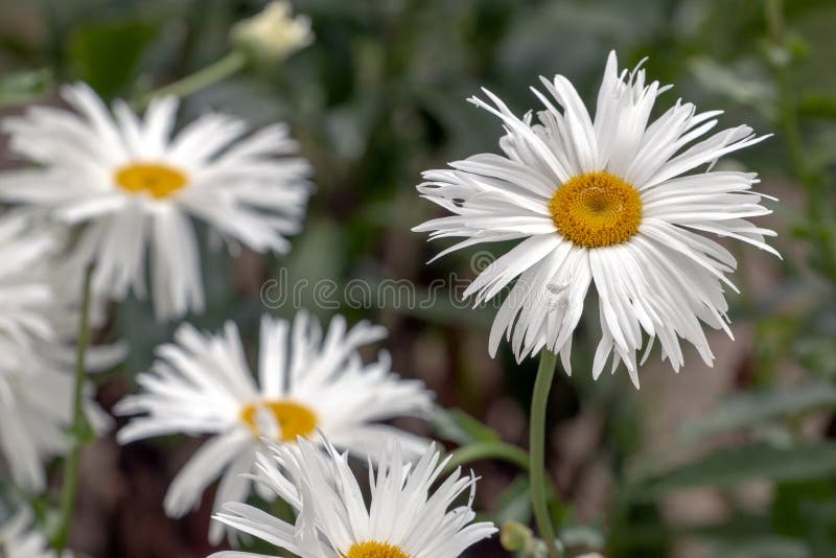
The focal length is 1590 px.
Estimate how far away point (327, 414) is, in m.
0.540
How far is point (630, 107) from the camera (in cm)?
41.1
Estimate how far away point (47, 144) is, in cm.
60.4
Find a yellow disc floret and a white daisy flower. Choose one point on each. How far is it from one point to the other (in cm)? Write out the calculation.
Yellow disc floret: at (597, 209), depth ≈ 41.6 cm
White daisy flower: at (602, 218), depth ≈ 41.3 cm
Difference across the image ≈ 0.3 cm
Depth difference = 41.6 - 41.3 = 0.3 cm
Total distance = √(difference across the image² + depth difference²) = √(0.3² + 0.3²) = 0.4 cm
